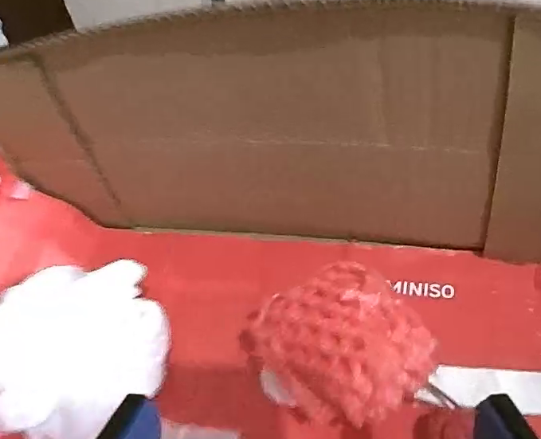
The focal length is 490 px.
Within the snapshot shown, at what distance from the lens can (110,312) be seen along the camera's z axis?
0.664ft

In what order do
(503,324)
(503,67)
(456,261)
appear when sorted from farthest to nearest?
(456,261)
(503,324)
(503,67)

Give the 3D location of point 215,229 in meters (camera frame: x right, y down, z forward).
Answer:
(-0.032, 0.005, 0.285)

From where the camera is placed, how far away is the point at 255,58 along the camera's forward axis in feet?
0.617

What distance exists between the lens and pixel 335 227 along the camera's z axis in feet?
0.832

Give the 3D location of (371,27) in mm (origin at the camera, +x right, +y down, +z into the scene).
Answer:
(35, -70, 163)

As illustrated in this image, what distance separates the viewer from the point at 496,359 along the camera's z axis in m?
0.201

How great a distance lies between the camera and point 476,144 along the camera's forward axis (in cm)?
18.9

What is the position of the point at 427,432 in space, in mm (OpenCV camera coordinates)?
(67, 91, 187)

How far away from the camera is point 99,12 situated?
1.363 metres

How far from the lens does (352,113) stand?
0.645ft

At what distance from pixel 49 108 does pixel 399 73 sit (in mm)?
177

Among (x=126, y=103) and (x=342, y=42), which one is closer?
(x=342, y=42)

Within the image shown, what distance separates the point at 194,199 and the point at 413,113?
131 mm

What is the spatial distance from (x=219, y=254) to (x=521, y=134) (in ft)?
0.559

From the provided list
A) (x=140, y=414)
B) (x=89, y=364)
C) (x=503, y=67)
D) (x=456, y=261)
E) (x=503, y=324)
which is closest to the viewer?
(x=140, y=414)

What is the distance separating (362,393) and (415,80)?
0.387ft

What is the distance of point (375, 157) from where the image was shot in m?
0.210

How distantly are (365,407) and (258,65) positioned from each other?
5.44 inches

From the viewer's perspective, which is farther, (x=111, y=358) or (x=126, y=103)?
(x=126, y=103)

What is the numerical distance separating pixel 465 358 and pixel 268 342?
9.2 cm

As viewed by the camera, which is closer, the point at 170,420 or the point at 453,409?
the point at 453,409

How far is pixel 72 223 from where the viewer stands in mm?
296
